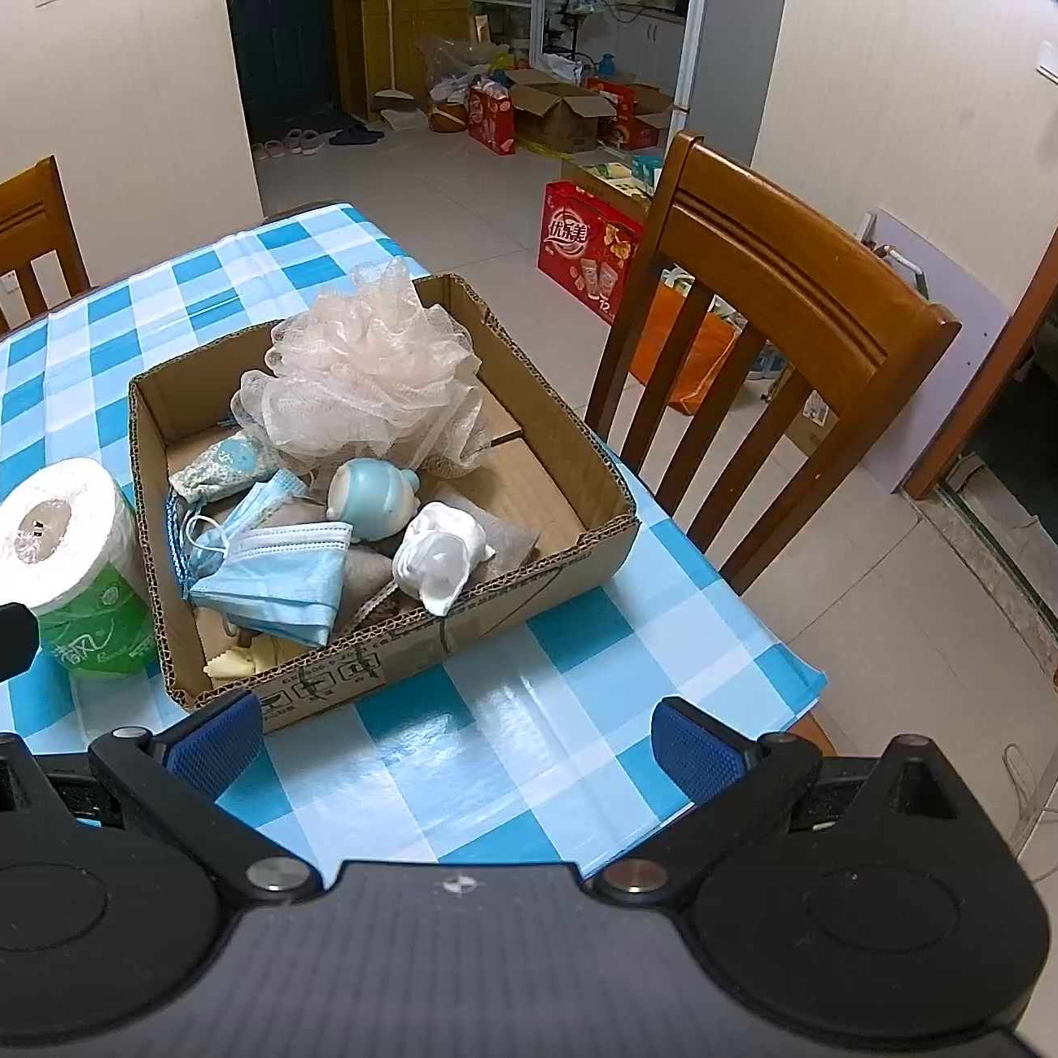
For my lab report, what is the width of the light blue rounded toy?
4.8 cm
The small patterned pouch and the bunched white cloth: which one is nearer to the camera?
The bunched white cloth
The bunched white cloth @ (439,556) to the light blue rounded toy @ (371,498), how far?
6.2 cm
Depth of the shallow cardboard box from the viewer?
36.8 cm
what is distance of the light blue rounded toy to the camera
31.7 cm
